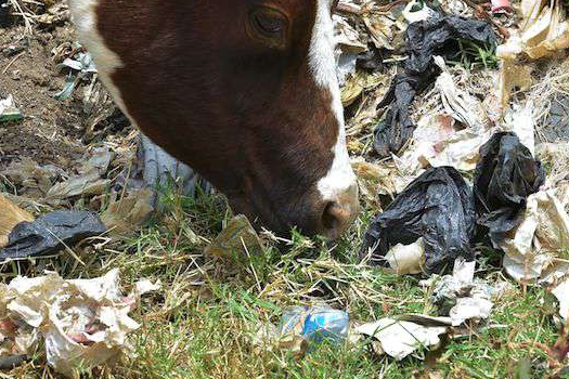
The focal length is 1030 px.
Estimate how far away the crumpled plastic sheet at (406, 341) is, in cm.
326.6
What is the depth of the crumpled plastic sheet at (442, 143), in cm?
437.1
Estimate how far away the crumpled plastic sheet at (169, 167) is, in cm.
417.6
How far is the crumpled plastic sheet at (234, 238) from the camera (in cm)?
372.5
